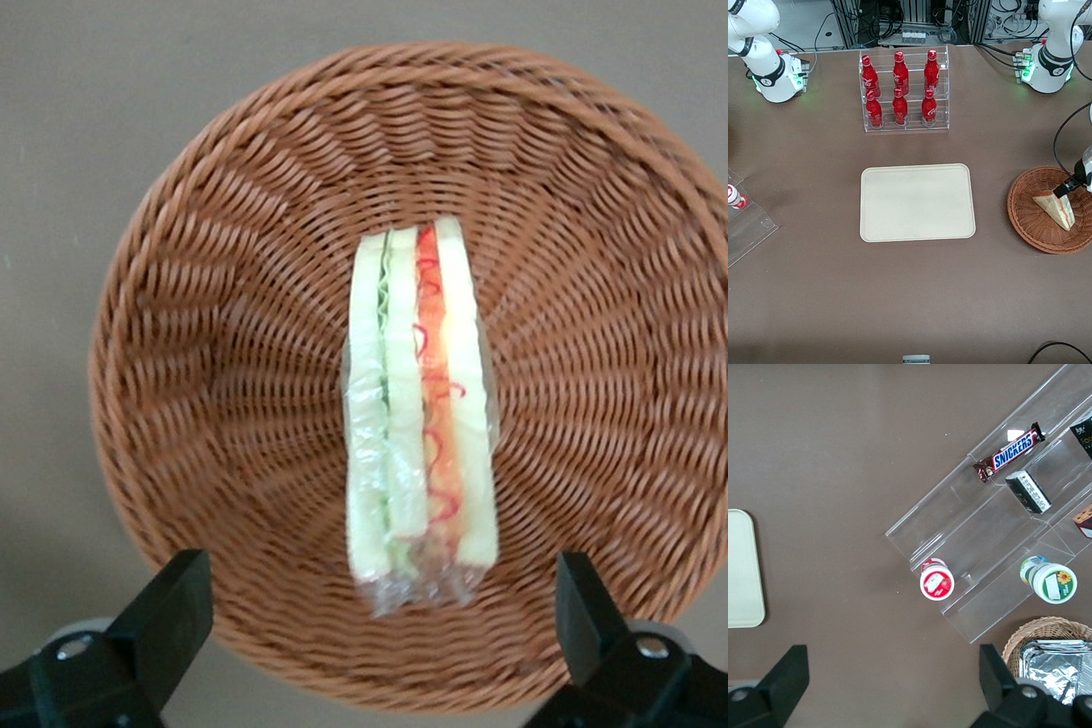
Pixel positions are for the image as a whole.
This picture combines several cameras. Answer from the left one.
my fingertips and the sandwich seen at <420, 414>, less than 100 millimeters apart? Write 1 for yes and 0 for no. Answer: 1
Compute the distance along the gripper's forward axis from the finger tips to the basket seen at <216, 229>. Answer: 11.0 centimeters
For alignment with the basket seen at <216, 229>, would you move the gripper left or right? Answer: left
